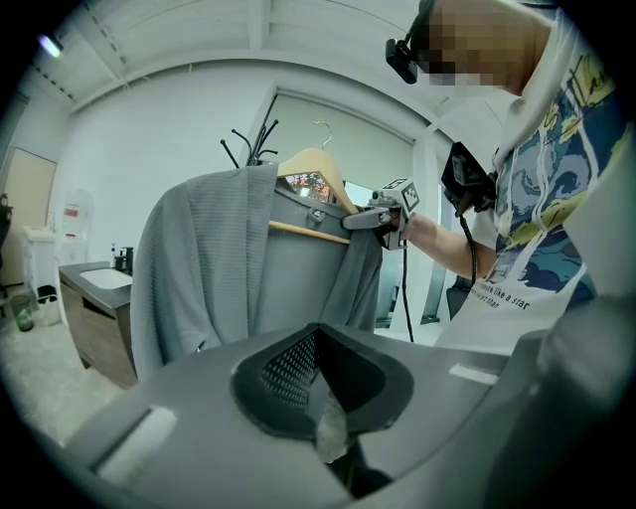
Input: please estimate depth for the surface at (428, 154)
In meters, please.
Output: 1.201 m
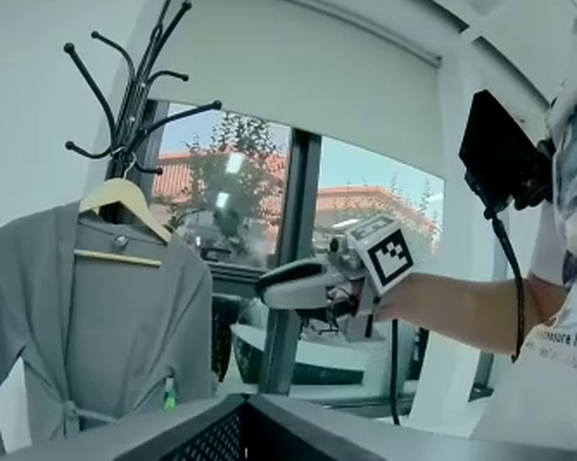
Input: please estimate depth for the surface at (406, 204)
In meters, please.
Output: 1.367 m
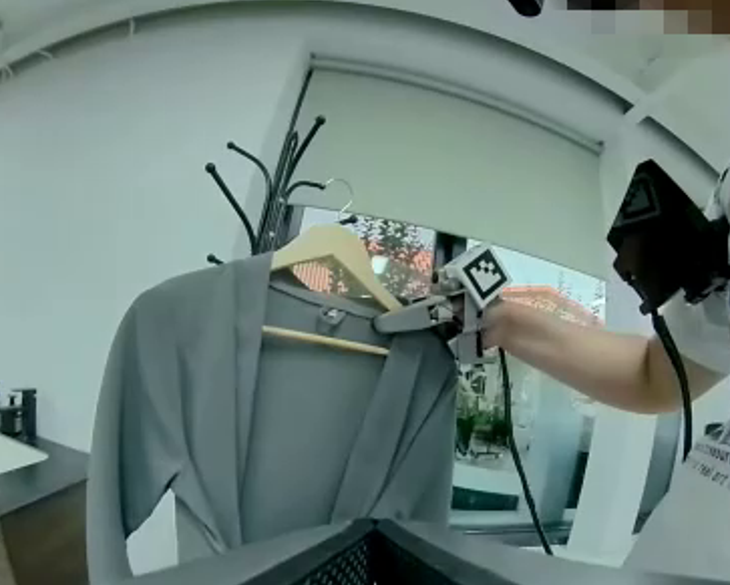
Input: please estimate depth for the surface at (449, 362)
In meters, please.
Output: 0.429 m
